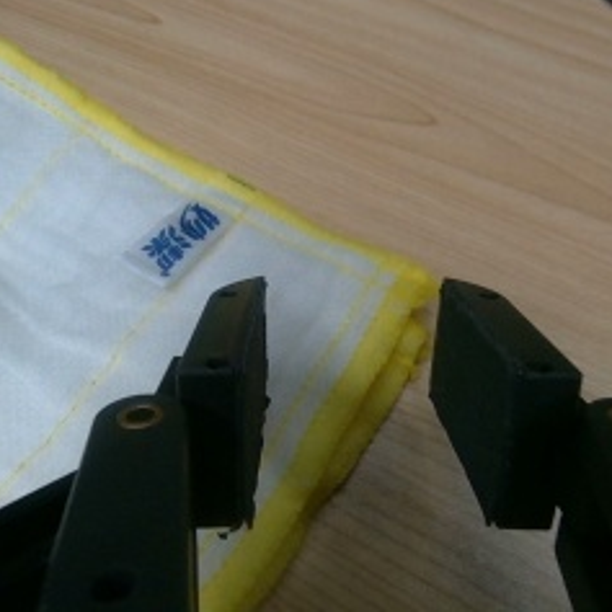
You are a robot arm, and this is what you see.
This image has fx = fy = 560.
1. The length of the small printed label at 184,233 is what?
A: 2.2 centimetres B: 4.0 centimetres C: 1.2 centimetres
A
